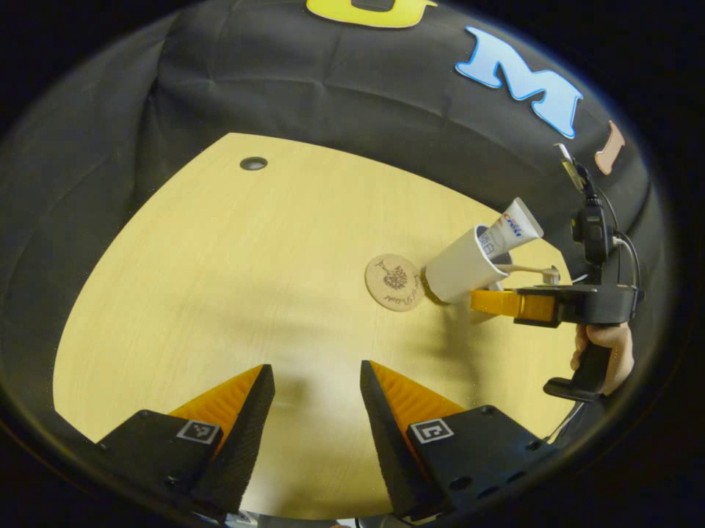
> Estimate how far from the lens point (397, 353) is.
0.282 m.
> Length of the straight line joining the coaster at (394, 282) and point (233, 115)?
0.642 m.
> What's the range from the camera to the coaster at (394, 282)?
0.337 m.
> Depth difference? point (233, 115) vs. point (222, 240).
0.168 m.
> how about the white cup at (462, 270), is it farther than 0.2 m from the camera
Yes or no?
Yes.
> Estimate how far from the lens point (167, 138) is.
0.483 m.
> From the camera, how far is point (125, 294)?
0.204 m.
